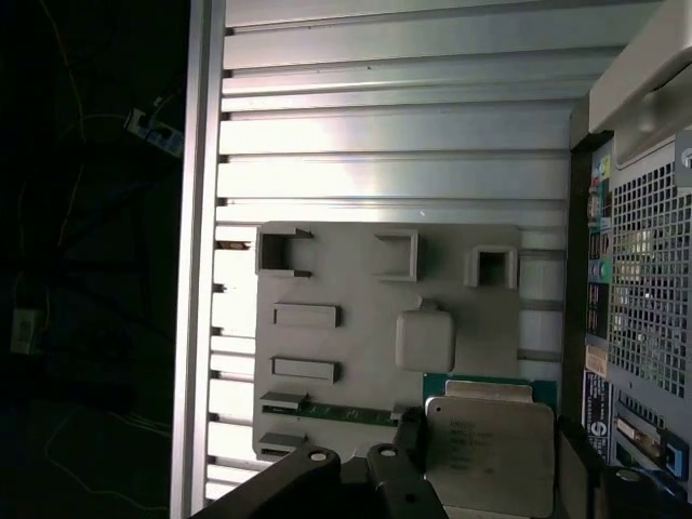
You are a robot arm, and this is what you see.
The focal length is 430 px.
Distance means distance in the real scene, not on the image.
The point at x=364, y=301 lies at a distance from the point at x=119, y=254 of about 119.3 centimeters.
In this image, the depth of the point at x=505, y=388 is roughly 16.3 centimeters.
From the lens, the point at x=119, y=82 is about 131.2 centimeters away.
The point at x=564, y=63 appears at a camera distance of 32.6 centimeters.
The point at x=505, y=388 lies at a distance from the point at x=540, y=236 of about 20.3 centimeters.
Weighing the point at x=119, y=254 against the point at x=540, y=236 for camera distance, the nearer is the point at x=540, y=236.
The camera sees the point at x=364, y=301 at a depth of 35.4 centimeters.
